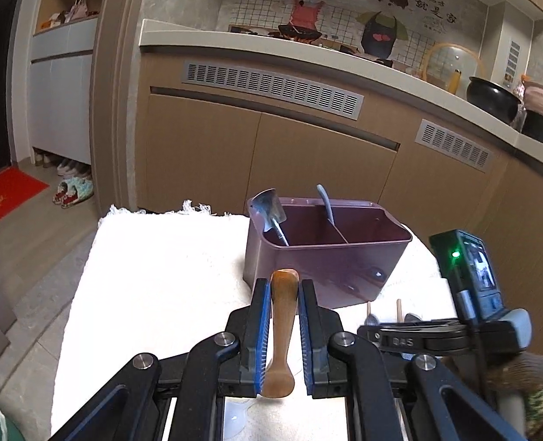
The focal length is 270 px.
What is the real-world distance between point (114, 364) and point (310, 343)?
0.228m

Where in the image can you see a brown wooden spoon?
(283,340)

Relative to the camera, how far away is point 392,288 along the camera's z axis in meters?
0.371

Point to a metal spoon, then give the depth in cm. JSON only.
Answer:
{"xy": [270, 205], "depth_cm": 28.5}

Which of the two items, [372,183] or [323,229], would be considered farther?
[372,183]

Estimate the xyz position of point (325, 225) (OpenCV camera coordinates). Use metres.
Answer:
(0.065, 0.007, 0.322)

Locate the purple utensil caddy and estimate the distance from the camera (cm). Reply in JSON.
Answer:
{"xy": [331, 266], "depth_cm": 26.8}

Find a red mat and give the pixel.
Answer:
(0,196)

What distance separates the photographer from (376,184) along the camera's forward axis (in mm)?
824

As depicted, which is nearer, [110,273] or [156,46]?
[110,273]

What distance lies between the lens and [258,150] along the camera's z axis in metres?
0.866

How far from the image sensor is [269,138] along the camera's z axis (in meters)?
0.837

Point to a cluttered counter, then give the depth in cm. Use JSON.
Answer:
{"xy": [458, 100], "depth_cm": 59.6}

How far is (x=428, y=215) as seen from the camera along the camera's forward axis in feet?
2.702

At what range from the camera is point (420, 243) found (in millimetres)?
501

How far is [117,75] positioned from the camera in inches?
28.17

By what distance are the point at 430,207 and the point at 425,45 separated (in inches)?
34.22

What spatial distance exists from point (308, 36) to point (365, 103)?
700mm

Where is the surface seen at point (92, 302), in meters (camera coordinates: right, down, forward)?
(-0.207, 0.094, 0.248)

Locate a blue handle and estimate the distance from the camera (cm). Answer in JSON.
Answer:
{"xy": [325, 200], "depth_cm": 31.0}

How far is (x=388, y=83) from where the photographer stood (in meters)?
0.640

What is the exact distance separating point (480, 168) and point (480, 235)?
9.97 inches

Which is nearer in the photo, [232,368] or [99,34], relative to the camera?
[232,368]
